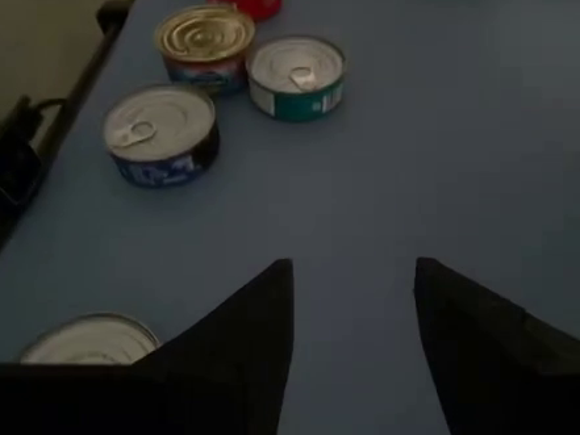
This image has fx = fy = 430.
(1) If someone viewed this photo upside down, would the gold lid located at (207, 33) look higher than the blue-labelled can located at (159, 132) to them?
1. no 2. yes
Solution: 1
(2) With a gradient filter shading the lower part of the frame, which of the gold lid located at (207, 33) or the blue-labelled can located at (159, 132) receives heavier shading?
1. the gold lid 2. the blue-labelled can
Solution: 2
